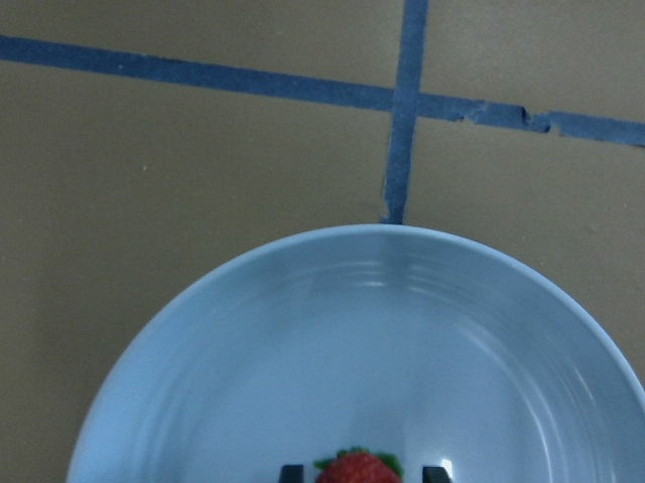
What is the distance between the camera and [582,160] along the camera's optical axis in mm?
183

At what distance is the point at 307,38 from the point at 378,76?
0.031 m

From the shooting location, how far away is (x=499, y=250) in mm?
180

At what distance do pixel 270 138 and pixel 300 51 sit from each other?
0.119 feet

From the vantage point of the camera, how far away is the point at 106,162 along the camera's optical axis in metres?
0.177

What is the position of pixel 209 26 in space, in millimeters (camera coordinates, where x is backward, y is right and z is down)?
(-181, -45, -83)

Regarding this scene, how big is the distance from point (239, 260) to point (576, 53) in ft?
0.512

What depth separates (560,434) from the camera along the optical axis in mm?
171

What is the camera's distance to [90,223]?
17.5 centimetres

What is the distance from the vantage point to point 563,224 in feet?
0.594

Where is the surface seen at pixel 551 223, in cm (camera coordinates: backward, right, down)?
(-18.1, 8.9, -0.6)

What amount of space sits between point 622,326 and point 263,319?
137mm

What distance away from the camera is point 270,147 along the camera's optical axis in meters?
0.179

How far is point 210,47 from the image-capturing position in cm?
18.1

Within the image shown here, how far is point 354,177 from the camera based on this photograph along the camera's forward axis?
0.179m

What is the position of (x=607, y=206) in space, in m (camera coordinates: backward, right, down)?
(-0.182, 0.111, -0.013)

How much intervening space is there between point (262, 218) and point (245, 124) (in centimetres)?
3.7

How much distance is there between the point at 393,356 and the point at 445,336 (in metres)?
0.021
